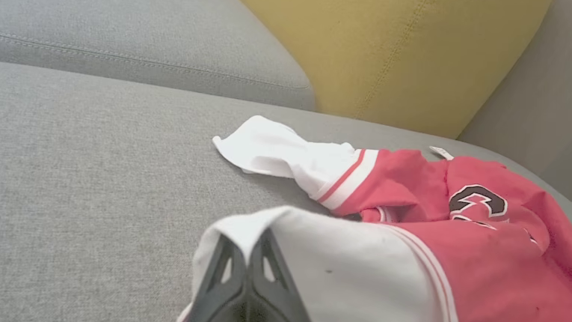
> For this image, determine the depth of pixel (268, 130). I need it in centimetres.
The camera is 28.1 centimetres from pixel (268, 130).
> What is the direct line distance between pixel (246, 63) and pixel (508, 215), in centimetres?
Roughly 43.3 centimetres.
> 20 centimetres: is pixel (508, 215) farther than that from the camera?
yes
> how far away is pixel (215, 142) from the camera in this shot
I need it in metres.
Approximately 0.284 metres.
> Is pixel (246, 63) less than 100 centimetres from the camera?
yes
